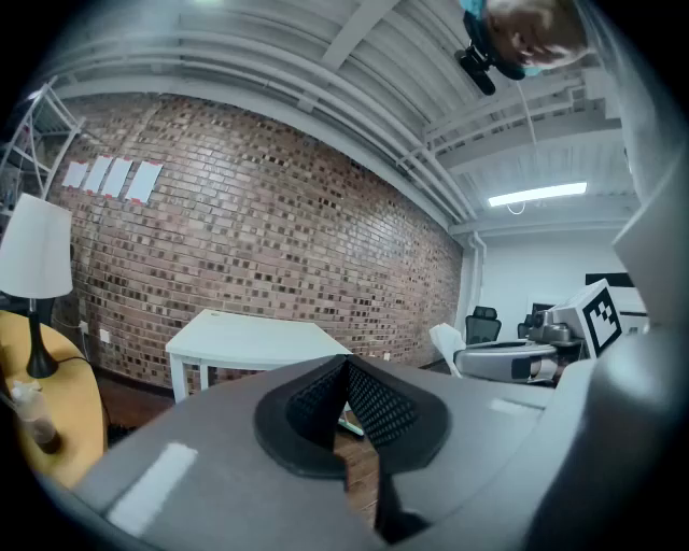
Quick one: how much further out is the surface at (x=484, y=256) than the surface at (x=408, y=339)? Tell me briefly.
0.41m more distance.
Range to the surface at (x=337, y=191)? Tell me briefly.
I'd estimate 1.36m.
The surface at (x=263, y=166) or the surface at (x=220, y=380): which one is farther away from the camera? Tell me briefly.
I think the surface at (x=263, y=166).
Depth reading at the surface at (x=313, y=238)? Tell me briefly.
It's roughly 1.26m from the lens.
